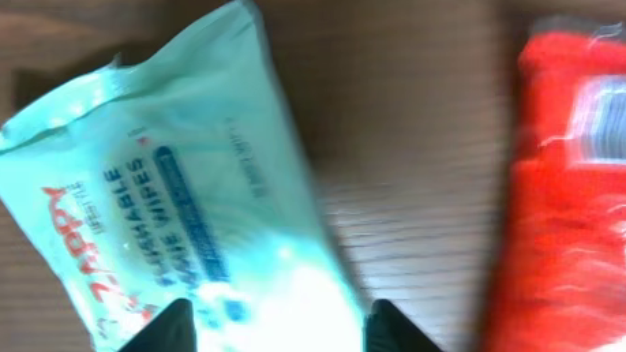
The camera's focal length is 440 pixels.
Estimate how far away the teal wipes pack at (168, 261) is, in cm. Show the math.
Real size: about 6.8 cm
Endpoints: (72, 303), (314, 200)
Size in pixels = sqrt((314 - 72)^2 + (303 - 200)^2) = 263 px
Depth = focal length * real size / size in pixels = 440 * 6.8 / 263 = 11.4 cm
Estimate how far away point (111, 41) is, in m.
0.129
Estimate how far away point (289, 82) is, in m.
0.129
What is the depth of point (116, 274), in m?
0.111
